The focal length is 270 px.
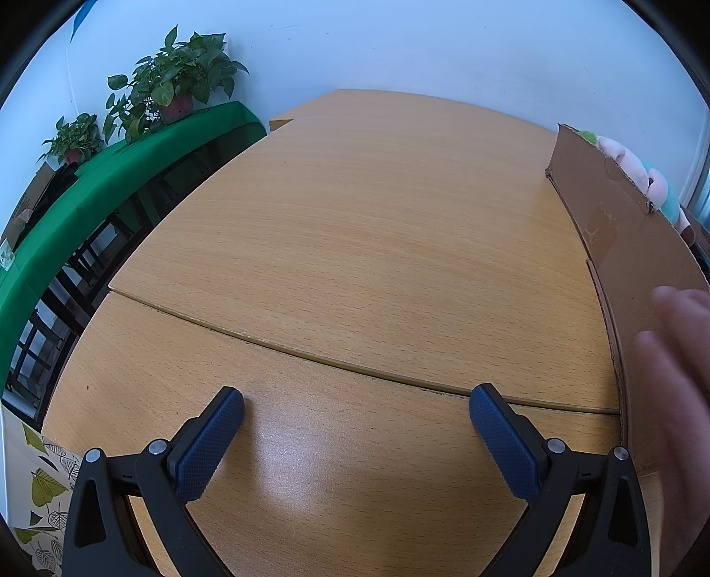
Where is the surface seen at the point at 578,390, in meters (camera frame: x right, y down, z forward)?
(0.129, 0.046, 0.111)

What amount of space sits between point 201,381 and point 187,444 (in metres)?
0.062

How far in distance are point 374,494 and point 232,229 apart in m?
0.199

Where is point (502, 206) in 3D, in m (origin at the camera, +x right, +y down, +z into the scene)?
(0.139, -0.095, 0.212)

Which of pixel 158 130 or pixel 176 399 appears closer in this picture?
pixel 176 399

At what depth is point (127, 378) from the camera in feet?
0.391

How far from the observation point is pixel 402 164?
0.823 feet

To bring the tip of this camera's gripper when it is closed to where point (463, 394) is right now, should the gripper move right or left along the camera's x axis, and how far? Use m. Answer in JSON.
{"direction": "right", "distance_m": 0.052}

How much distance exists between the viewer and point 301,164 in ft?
0.834

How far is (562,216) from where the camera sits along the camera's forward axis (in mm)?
212

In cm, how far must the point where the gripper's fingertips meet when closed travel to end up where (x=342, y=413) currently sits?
2.1

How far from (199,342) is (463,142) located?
394mm

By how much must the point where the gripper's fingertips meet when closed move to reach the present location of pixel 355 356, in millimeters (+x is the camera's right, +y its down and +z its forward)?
(1, -12, -1)

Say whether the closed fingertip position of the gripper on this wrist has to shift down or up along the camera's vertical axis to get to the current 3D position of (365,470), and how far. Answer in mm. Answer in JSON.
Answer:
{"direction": "down", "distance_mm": 32}

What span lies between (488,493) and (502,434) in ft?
0.127

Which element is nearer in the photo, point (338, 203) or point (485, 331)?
point (485, 331)

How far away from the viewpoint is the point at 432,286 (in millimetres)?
154

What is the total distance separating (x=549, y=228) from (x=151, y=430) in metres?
0.332

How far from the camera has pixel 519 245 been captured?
18.0cm

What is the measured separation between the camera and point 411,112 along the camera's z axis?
0.405 meters

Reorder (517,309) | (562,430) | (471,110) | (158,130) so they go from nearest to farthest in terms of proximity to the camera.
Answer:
1. (562,430)
2. (517,309)
3. (471,110)
4. (158,130)

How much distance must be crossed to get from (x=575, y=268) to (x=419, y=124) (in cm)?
33.1

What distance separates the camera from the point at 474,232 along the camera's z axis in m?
0.185

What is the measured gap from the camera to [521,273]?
0.163 m

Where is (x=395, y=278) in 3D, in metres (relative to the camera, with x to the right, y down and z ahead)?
(0.024, -0.018, 0.158)

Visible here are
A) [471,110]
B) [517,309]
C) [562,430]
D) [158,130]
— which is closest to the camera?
[562,430]
